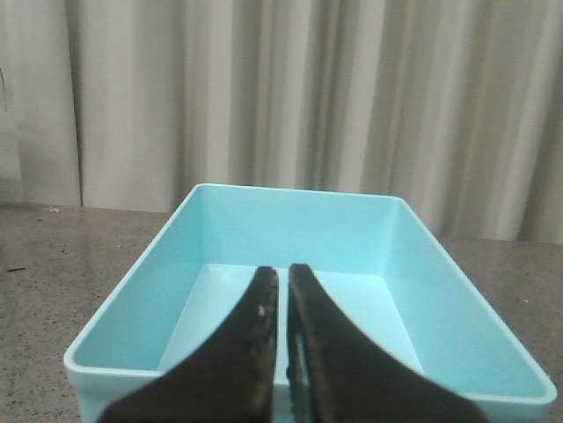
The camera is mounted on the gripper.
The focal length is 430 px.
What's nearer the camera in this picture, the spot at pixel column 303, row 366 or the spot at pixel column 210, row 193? the spot at pixel column 303, row 366
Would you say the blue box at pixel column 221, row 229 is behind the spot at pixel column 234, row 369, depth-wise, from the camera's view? yes
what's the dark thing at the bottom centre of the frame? the gripper's two fingers
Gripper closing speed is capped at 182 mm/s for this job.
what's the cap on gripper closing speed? The gripper closing speed is capped at 182 mm/s.
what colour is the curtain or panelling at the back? It's a pale grey, close to off-white.
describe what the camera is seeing An empty light blue open-top bin sits on a brown speckled surface in front of pale vertical folds, with dark gripper fingers reaching in from the bottom.
